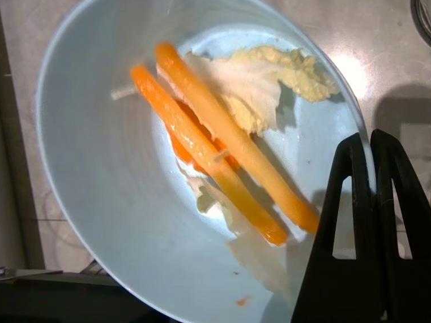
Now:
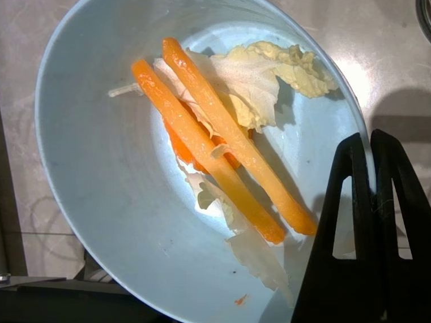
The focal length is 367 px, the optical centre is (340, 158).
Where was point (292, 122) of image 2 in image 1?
moved
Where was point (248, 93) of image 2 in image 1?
moved
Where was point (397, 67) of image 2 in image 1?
[393, 62]
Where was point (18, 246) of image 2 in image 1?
[35, 232]
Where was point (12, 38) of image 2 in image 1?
[27, 34]
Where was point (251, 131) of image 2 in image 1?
moved
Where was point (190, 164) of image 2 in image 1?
moved
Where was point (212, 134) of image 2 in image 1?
moved
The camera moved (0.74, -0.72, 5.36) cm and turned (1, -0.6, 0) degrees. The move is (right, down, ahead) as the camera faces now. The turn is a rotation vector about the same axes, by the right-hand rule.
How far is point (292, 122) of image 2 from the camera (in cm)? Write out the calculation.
Match in image 1: it moved, so can't triangulate
Depth by eye ≈ 14.7 cm
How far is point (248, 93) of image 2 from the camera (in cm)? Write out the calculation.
Match in image 1: it moved, so can't triangulate
Depth by eye ≈ 13.7 cm
